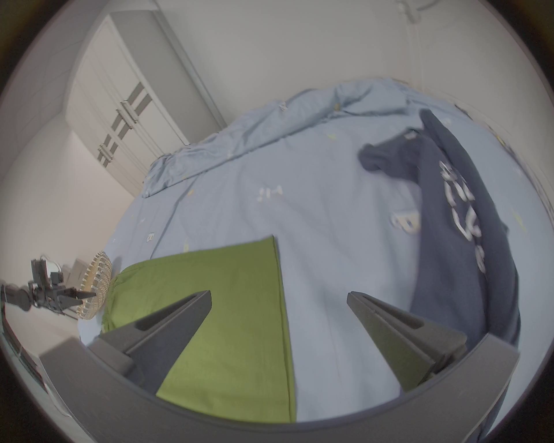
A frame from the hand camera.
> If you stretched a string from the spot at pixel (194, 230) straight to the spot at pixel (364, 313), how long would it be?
31.7 centimetres
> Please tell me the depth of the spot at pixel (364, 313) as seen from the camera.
6.9 centimetres
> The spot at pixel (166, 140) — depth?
96.5 centimetres
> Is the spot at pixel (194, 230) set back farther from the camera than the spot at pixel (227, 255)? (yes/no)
yes
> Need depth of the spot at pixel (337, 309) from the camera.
12.6 centimetres
